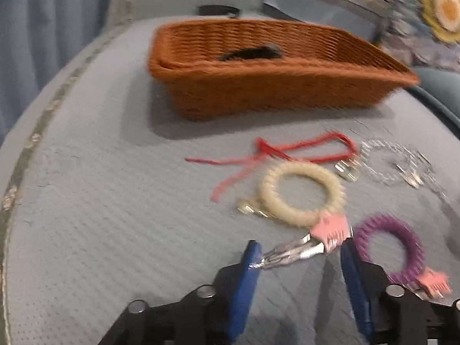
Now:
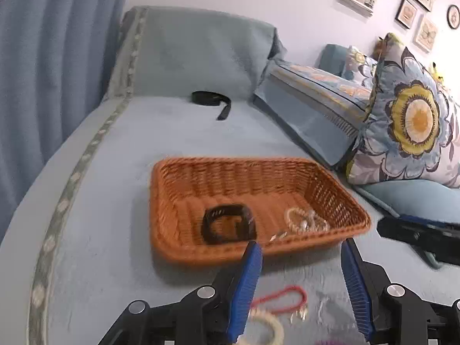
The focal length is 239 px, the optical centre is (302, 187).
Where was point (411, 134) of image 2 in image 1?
[441, 20]
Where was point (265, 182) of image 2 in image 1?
[288, 46]
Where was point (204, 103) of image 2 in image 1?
[211, 14]
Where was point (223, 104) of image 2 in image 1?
[231, 14]
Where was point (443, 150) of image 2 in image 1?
out of view
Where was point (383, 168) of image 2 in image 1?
[415, 51]
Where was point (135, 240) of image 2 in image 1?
[131, 105]
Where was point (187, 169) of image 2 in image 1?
[198, 30]
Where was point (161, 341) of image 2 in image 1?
on the gripper
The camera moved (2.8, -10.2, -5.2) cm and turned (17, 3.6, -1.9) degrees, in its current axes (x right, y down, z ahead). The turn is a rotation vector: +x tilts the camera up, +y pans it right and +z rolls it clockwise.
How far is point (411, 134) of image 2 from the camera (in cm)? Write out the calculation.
Same point in image 1: (441, 20)
Lens distortion: too large to triangulate
Estimated depth ≈ 51.1 cm
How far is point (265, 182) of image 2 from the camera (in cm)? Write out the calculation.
Same point in image 1: (288, 46)
Lens distortion: too large to triangulate
Estimated depth ≈ 40.8 cm
